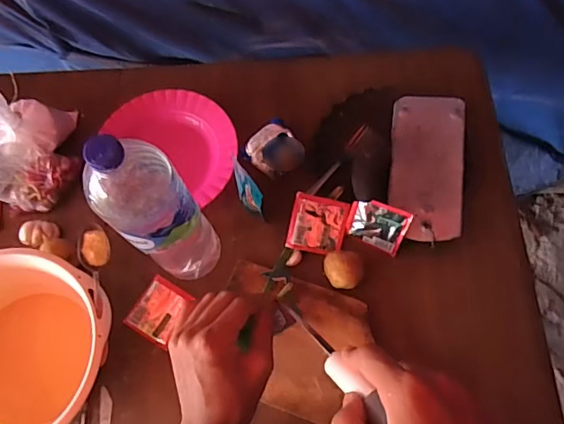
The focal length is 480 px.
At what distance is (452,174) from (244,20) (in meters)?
0.58

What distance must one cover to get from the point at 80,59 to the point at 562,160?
4.645ft

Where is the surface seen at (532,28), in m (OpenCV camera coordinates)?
(0.551, -0.403, 1.048)

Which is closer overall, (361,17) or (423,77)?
(423,77)

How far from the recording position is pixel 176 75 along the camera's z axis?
841 mm

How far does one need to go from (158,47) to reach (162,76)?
26.7cm

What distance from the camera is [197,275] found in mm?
690

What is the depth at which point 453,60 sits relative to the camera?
763 millimetres

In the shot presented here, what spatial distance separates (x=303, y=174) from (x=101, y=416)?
438 millimetres

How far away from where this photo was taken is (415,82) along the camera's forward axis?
0.75m

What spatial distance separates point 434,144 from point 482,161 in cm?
7.2

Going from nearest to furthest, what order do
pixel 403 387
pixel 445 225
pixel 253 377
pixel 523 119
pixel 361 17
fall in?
1. pixel 403 387
2. pixel 253 377
3. pixel 445 225
4. pixel 361 17
5. pixel 523 119

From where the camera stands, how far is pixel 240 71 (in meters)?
0.82

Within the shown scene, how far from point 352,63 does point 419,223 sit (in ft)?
0.93

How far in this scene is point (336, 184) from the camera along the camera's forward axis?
0.71 meters

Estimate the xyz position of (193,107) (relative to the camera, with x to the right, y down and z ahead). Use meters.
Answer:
(-0.140, -0.167, 0.758)

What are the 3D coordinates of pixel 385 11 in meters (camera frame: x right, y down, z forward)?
(0.219, -0.425, 1.008)

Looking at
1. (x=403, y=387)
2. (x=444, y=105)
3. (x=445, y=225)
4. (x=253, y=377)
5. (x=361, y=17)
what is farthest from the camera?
(x=361, y=17)

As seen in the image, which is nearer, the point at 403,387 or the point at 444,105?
the point at 403,387

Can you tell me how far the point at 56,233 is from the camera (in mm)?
704

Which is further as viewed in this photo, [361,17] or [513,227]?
[361,17]

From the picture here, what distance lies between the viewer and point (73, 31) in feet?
3.33

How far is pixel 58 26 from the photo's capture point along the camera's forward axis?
1.00 meters
